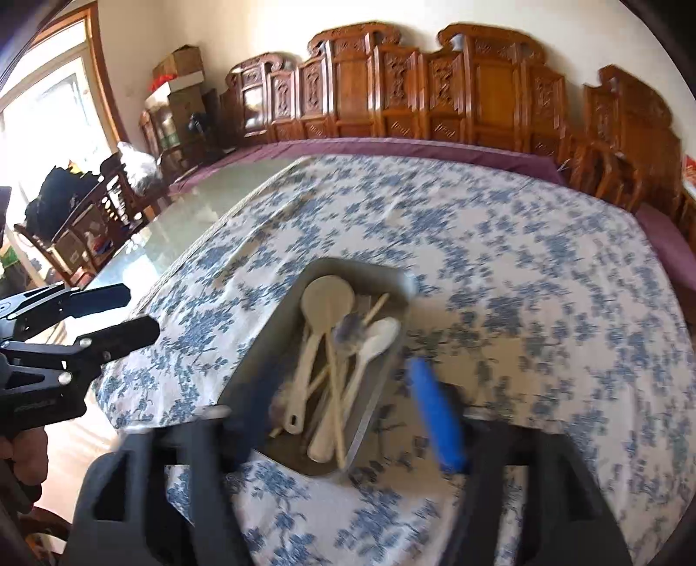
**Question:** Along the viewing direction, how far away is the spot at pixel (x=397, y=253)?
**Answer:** In this image, the depth of the spot at pixel (x=397, y=253) is roughly 370 millimetres.

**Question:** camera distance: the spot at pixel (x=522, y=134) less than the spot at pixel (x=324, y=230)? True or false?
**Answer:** False.

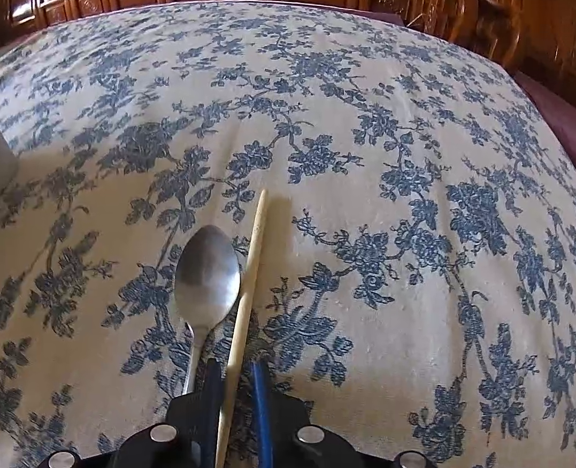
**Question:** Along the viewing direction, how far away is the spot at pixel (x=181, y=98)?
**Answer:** In this image, the depth of the spot at pixel (x=181, y=98) is roughly 250 millimetres.

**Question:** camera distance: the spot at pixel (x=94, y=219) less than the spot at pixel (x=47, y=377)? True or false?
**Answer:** False.

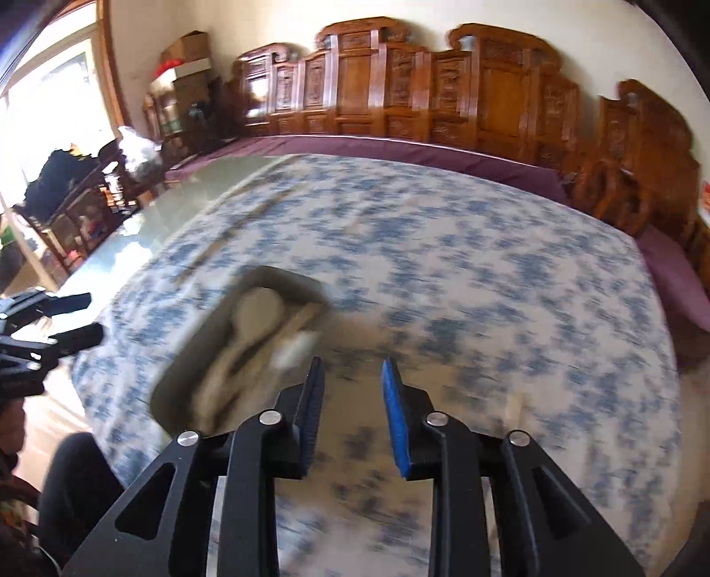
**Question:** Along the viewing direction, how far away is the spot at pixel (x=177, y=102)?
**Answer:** In this image, the depth of the spot at pixel (x=177, y=102) is roughly 1187 millimetres.

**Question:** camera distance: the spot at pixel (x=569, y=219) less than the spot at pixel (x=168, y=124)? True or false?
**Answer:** True.

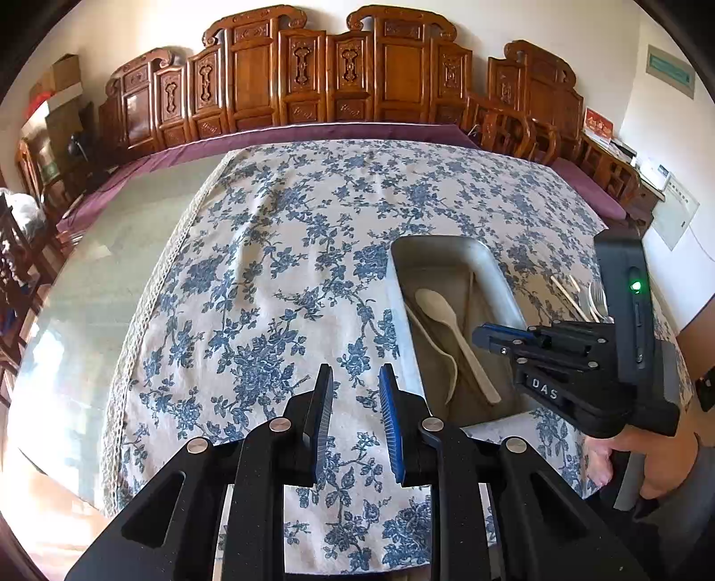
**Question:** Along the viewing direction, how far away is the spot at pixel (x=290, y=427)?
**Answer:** In this image, the depth of the spot at pixel (x=290, y=427) is roughly 80 millimetres.

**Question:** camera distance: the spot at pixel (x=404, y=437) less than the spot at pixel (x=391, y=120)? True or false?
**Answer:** True.

